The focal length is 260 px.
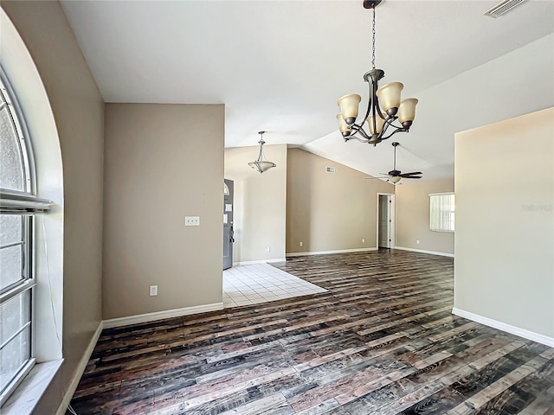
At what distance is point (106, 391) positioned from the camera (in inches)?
72.3

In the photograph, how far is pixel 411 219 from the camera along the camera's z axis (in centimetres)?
896

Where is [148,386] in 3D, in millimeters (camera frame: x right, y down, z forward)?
(-955, 1328, 1905)

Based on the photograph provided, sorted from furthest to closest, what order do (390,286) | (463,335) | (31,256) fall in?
(390,286) > (463,335) > (31,256)

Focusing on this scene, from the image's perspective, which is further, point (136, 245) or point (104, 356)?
point (136, 245)

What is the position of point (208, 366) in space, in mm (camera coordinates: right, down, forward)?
(-580, 1338, 2160)

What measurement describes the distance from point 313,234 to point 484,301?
5146 mm

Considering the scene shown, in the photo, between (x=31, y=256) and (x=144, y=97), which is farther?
(x=144, y=97)

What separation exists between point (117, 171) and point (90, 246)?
951 mm

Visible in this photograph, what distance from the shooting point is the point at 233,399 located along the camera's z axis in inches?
69.8

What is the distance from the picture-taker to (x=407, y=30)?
2.05m

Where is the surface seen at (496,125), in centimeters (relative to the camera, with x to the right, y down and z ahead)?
(254, -95, 297)

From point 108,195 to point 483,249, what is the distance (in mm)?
4408

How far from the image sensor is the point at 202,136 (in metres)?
3.23

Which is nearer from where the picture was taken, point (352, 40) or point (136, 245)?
point (352, 40)

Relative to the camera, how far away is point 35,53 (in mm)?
1279

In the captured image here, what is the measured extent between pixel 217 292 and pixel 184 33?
2.81 meters

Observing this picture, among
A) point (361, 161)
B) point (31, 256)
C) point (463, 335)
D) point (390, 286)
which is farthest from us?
point (361, 161)

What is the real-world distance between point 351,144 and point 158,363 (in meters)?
6.29

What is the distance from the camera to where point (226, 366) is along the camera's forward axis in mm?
2162

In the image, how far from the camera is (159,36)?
1921mm

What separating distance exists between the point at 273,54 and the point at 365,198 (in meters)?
7.45

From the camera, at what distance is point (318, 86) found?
9.68 ft
